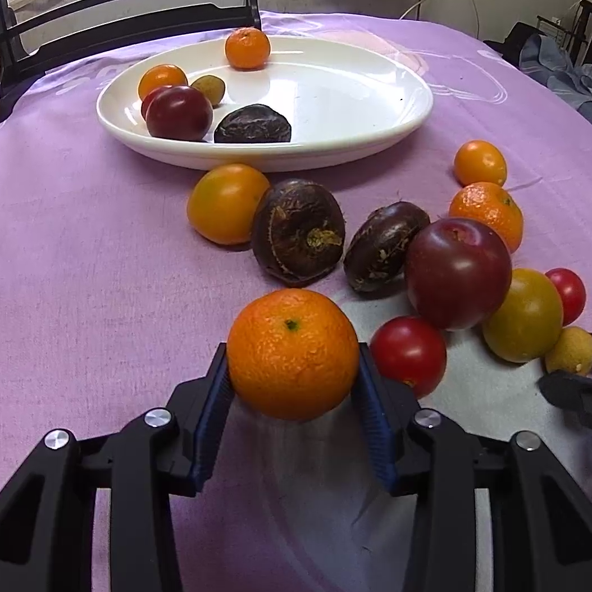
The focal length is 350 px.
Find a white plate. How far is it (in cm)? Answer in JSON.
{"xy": [351, 102], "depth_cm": 25.6}
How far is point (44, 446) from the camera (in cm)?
6.0
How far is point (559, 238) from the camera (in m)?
0.178
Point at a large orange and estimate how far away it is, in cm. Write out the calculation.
Position in the image: (291, 343)
Edge pixels: (227, 354), (359, 354)
Size in the image = 359 - 227 = 132 px
Actual size ≈ 4.0 cm
Depth = focal length · actual size / size in the image = 350 · 4.0 / 132 = 10.6 cm
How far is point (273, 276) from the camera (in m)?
0.152
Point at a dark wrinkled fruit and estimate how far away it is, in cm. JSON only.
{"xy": [376, 254], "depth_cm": 12.3}
